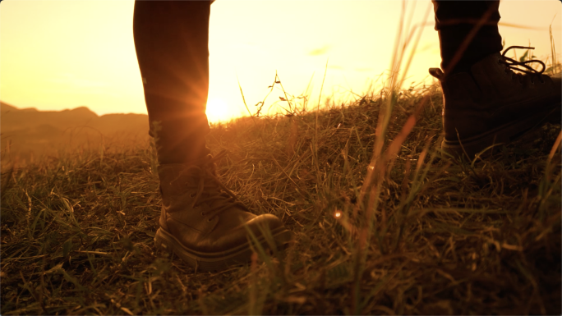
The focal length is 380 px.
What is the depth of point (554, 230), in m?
0.597
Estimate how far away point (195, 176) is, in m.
0.874
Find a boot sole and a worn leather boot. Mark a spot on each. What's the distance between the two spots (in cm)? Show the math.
Boot sole: at (217, 256), depth ≈ 79.7 cm
Worn leather boot: at (209, 219), depth ≈ 84.2 cm
Offset across the image ≈ 7.4 cm
Depth offset = 84.2 - 79.7 = 4.5 cm
Total distance = √(offset across the image² + depth offset²) = √(7.4² + 4.5²) = 8.7 cm
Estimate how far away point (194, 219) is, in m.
0.857
